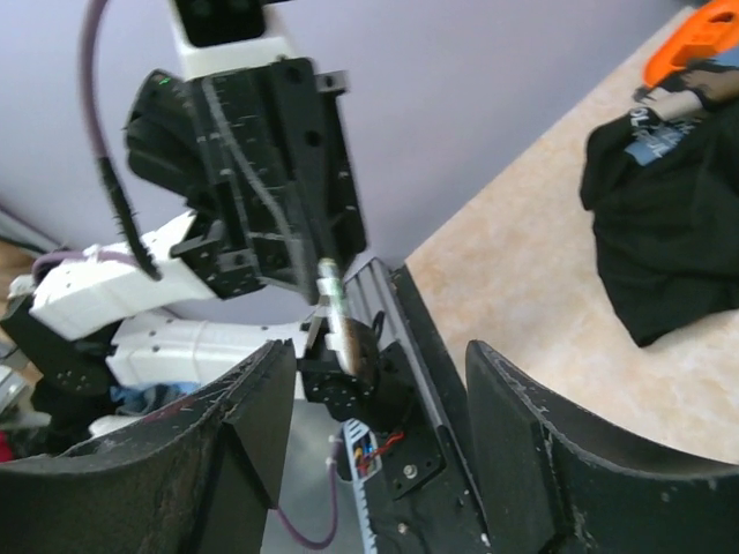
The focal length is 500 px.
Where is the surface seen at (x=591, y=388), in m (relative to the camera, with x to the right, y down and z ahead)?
(0.196, 0.098, 0.429)

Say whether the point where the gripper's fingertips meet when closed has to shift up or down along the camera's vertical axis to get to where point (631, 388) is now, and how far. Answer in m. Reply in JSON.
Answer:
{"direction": "down", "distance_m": 0.071}

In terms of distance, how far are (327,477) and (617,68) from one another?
2.150 feet

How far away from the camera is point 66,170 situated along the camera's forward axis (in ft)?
2.195

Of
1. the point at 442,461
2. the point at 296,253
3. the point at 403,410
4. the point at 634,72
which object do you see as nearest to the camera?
the point at 296,253

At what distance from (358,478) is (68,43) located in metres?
0.605

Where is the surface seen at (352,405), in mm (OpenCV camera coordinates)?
(-16, 127, 495)

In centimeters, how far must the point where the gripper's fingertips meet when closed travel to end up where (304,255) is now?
6.2

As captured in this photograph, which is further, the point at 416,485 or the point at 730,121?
the point at 416,485

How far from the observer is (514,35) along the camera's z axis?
2.226 feet

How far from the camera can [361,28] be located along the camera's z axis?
0.643 m

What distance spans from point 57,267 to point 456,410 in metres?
0.416

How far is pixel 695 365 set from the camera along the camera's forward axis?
378mm

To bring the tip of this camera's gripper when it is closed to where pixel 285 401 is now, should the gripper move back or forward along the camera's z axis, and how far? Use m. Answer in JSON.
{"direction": "back", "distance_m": 0.019}

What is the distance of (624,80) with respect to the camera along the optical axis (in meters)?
0.640

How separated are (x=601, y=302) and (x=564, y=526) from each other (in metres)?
0.454

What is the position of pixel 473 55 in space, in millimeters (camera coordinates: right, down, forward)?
(145, -305, 684)

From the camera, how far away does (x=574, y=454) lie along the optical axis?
66 mm

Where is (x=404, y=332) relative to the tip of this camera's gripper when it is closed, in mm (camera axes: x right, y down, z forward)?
(44, 52, 507)

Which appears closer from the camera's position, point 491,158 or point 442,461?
point 442,461

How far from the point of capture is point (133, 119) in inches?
12.04

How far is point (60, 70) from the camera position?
1.997 ft

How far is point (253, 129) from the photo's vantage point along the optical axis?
22.7 cm

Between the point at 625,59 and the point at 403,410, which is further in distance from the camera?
the point at 625,59

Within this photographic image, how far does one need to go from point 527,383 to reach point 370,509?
0.469 meters

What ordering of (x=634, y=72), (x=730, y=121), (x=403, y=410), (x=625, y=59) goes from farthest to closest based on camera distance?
1. (x=625, y=59)
2. (x=634, y=72)
3. (x=403, y=410)
4. (x=730, y=121)

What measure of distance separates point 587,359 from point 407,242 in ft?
1.369
